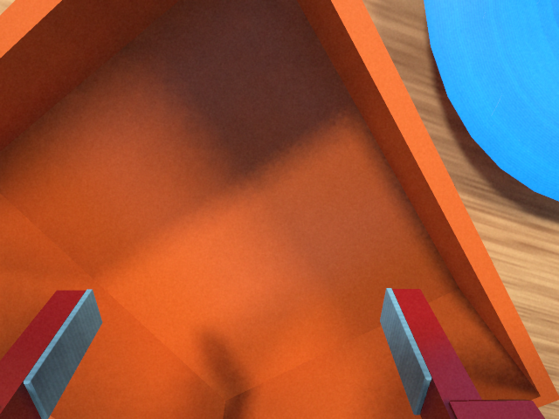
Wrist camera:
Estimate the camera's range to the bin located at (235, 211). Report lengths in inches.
approx. 6.5 inches

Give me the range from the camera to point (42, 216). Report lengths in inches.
approx. 6.5 inches

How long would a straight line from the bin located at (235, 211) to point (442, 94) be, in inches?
approx. 4.0 inches

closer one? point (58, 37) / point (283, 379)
point (58, 37)

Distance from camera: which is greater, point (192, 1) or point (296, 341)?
point (296, 341)

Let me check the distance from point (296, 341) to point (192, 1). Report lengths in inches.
approx. 6.7 inches

